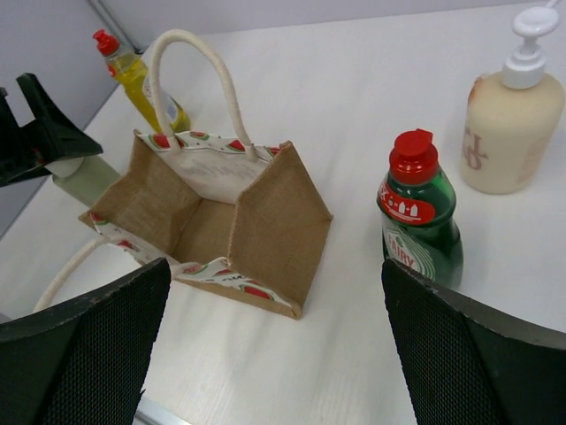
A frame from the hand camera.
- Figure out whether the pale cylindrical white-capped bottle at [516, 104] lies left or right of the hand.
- right
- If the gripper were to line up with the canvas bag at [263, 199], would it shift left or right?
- left
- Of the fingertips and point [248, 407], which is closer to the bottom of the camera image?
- point [248, 407]
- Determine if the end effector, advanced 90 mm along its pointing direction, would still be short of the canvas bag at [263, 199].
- yep
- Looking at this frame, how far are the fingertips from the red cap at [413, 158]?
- about 118 mm
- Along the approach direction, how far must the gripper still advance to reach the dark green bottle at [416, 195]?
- about 77 mm
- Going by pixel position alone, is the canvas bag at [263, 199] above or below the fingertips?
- above
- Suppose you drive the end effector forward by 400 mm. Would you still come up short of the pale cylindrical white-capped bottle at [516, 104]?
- nope
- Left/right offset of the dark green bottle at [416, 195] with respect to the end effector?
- right 92 mm
